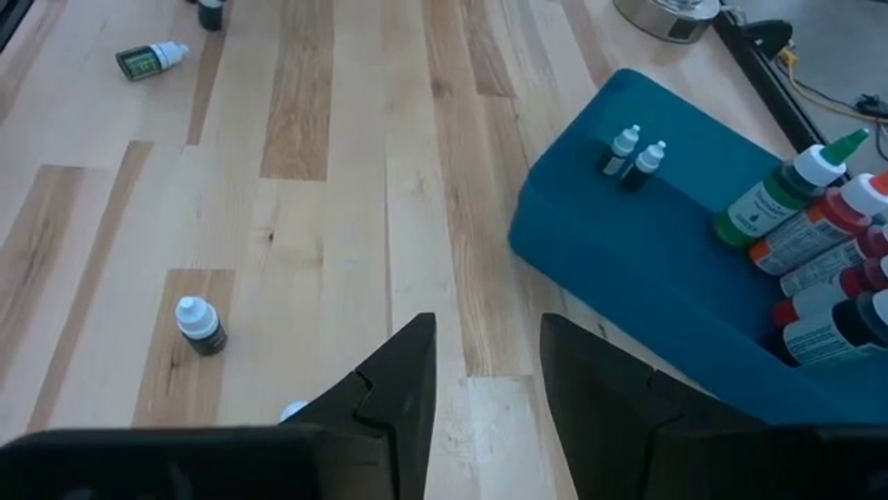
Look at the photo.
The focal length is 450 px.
If the gripper were to line up with the dark bottle @ (840, 334), would it shift left or right?
(A) right
(B) left
(A) right
Along the direction of approach, how far does the white cap @ (196, 313) lie ahead of the tips?
(A) 13.9 centimeters
(B) 9.9 centimeters
(B) 9.9 centimeters
How far across, left or right, is the white cap @ (196, 313) from the jaws?
(A) right: 13.2 centimeters
(B) left: 13.2 centimeters
(B) left: 13.2 centimeters
Up or down, going by the wrist camera, to point the end effector at the dark bottle @ (840, 334)?
(A) down
(B) up
(A) down
How far forward must the end effector still travel before its fingertips draw level with the dark bottle @ (840, 334)?
(A) 14.6 centimeters
(B) 22.9 centimeters
(A) 14.6 centimeters
